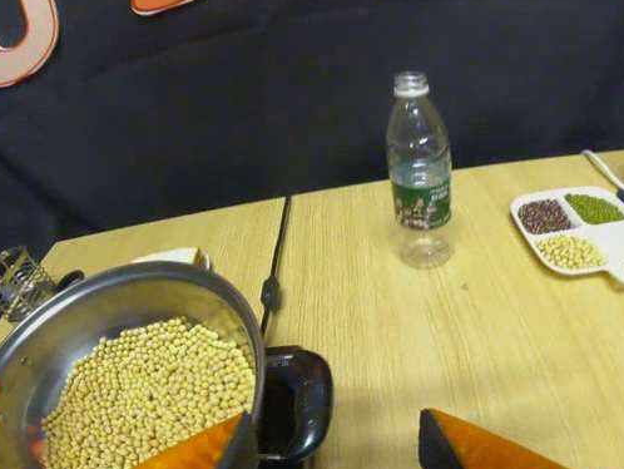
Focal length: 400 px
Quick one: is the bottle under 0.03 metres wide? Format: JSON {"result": false}
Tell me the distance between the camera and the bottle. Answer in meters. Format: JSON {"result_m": 0.340}
